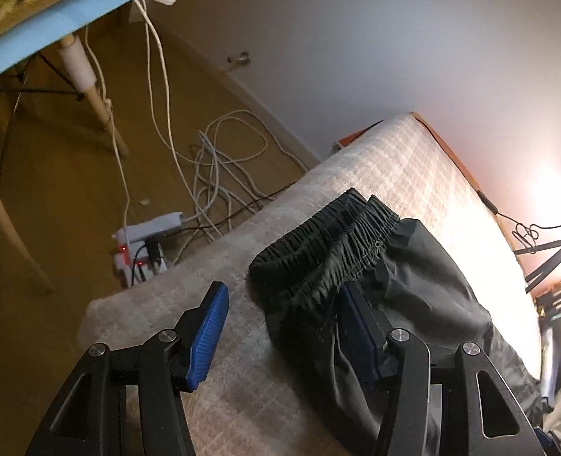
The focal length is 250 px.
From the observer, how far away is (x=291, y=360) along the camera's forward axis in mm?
117

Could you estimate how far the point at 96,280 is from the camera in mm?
371

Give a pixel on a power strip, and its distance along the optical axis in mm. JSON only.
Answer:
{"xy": [146, 241], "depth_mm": 390}

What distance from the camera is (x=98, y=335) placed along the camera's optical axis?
0.291 feet

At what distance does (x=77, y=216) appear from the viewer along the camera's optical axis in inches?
15.53

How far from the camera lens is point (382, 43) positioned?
41.9 cm

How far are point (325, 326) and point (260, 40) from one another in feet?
2.52

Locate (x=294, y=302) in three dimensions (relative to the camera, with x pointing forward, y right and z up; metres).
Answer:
(0.120, 0.007, -0.037)

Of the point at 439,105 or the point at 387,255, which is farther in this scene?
the point at 439,105

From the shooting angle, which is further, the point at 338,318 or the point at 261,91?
the point at 261,91

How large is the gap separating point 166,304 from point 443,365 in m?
0.12

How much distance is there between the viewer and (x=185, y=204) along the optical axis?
20.20 inches

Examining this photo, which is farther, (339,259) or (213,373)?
(339,259)

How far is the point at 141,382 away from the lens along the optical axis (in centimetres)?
5.1

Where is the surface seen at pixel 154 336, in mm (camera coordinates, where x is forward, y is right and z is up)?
(71, -42, -37)

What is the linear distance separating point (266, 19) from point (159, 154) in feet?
1.59

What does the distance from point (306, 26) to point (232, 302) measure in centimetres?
67.6

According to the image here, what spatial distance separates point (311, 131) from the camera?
676 millimetres
